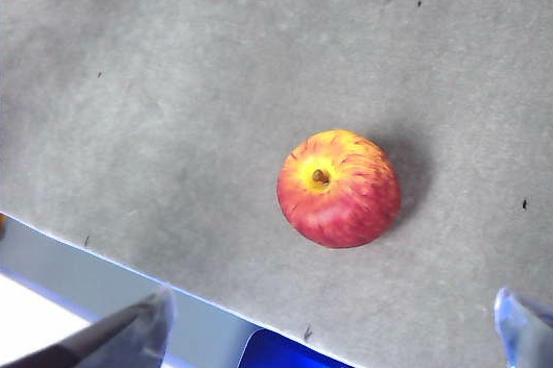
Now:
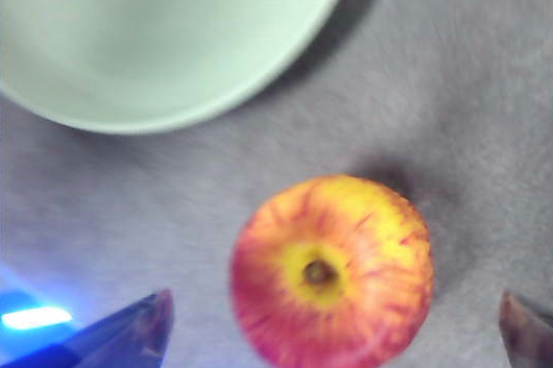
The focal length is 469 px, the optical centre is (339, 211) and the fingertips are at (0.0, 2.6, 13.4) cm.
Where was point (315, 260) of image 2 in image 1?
[317, 170]
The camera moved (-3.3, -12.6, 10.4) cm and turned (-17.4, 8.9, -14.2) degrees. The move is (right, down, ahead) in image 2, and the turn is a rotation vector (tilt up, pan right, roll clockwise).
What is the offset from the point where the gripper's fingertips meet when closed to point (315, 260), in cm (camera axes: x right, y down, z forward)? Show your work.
In image 1: (317, 170)
Lens distortion: small
With the camera's turn undone = (317, 170) rotated by (17.4, -8.9, 14.2) degrees = (269, 2)
Parallax in y = 2 - 260 = -258 px
Pixels from centre = 2 - 211 = -209 px
Depth = (focal length * move down - pixels from centre * move ahead) / parallax = (469 * (-12.6) - (-209) * 10.4) / (-258) = (-5909.4 - (-2173.6)) / (-258) = -3735.8 / (-258) = 14.5 cm
Right of the camera = (x - centre x) * depth / focal length = (315 - 339) * 14.5 / 469 = -0.7 cm
Down from the camera = (y - centre y) * depth / focal length = (260 - 211) * 14.5 / 469 = 1.5 cm
Offset = (right, down, depth) - fingertips = (-0.7, 1.5, 14.5) - (0.0, 2.6, 13.4) = (-0.7, -1.1, 1.1) cm
Between the fingers? maybe
